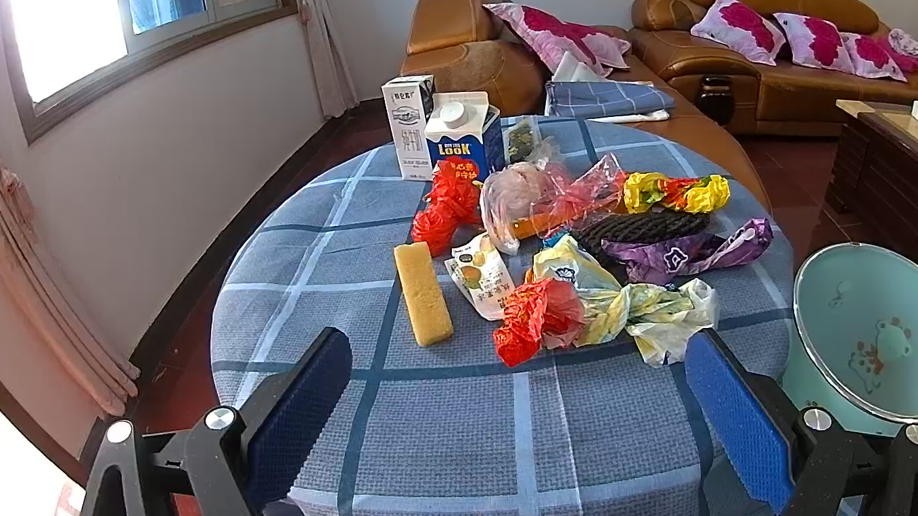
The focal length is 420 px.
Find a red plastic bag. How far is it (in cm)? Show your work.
Pixel: (544, 313)
Opposite edges: (494, 334), (580, 302)
Size in pixels = √((580 − 494)² + (334 − 302)²) = 92 px
Actual size ≈ 6.1 cm
Distance = focal length × actual size / size in pixels = 420 × 6.1 / 92 = 27.8 cm
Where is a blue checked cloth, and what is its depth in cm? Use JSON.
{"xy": [567, 99], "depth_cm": 122.7}
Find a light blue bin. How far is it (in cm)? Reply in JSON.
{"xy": [864, 307], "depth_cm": 34.9}
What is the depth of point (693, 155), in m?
0.495
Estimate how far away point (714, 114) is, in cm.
175.6
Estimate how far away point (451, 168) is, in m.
0.402
